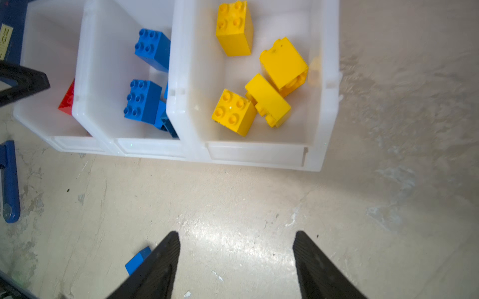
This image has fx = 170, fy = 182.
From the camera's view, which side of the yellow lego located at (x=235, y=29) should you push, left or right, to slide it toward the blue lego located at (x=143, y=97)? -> right
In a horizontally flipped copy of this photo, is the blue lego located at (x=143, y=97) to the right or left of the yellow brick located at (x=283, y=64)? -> right
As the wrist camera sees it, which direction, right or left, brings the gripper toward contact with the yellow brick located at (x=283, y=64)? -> right
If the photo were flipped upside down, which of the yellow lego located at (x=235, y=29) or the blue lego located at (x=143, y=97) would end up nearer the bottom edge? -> the yellow lego
